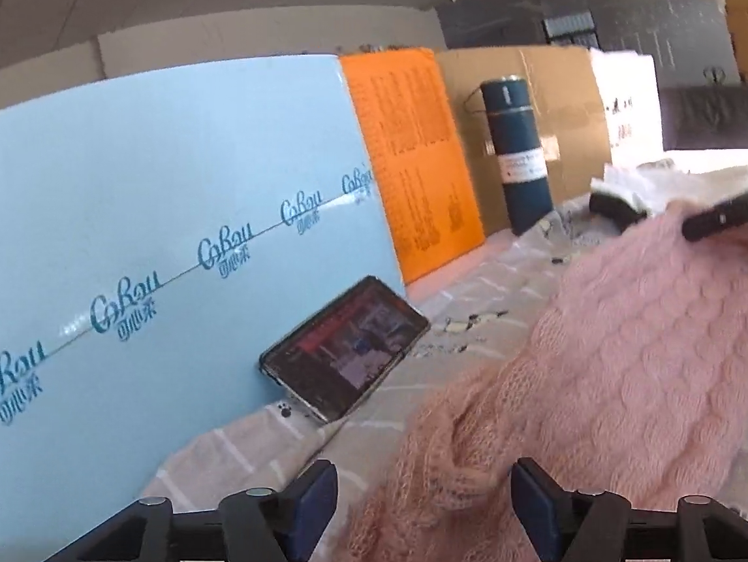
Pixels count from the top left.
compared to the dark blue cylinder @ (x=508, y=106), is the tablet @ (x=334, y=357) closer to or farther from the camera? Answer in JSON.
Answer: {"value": "closer"}
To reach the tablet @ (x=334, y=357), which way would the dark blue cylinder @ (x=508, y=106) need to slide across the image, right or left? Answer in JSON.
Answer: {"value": "left"}
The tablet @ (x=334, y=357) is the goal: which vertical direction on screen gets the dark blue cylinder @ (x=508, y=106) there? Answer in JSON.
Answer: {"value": "down"}
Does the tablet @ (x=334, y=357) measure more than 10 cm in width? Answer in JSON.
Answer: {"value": false}
